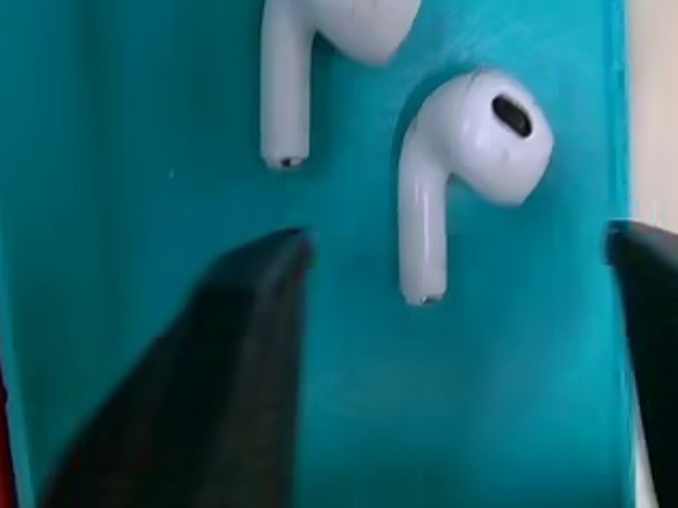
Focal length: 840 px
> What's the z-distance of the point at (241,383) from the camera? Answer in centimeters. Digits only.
6.9
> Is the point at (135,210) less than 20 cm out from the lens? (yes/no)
Yes
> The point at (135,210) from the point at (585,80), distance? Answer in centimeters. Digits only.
6.5
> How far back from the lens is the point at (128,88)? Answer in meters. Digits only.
0.109
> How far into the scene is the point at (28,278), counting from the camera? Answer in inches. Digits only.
3.5
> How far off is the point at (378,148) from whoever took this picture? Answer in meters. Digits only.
0.116
